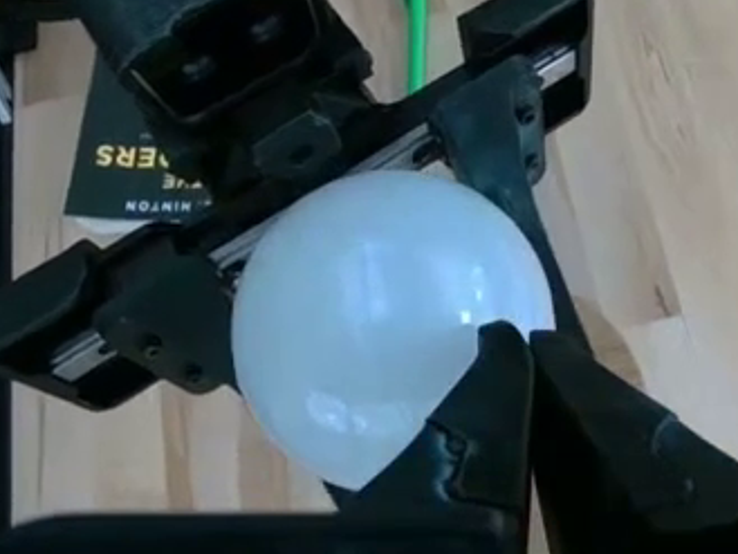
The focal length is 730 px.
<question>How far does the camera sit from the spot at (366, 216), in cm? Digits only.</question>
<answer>12</answer>
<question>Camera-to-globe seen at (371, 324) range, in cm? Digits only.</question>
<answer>12</answer>
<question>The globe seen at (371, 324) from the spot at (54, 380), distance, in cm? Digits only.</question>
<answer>12</answer>
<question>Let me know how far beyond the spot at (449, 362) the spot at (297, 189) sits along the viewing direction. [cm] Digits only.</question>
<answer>9</answer>
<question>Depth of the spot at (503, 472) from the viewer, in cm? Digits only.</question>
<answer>6</answer>
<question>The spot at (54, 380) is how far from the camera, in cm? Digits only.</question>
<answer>21</answer>
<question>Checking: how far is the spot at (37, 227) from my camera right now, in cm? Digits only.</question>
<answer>51</answer>
